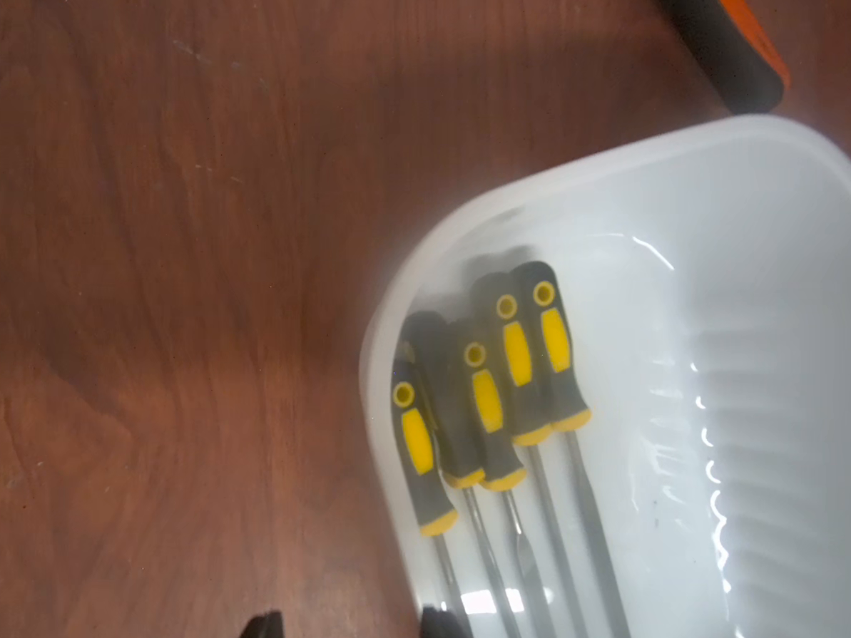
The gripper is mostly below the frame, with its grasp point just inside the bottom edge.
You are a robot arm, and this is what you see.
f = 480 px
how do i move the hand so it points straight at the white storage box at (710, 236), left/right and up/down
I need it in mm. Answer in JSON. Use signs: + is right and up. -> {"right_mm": 141, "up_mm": 39}
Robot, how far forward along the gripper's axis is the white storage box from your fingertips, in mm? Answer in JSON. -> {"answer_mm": 127}
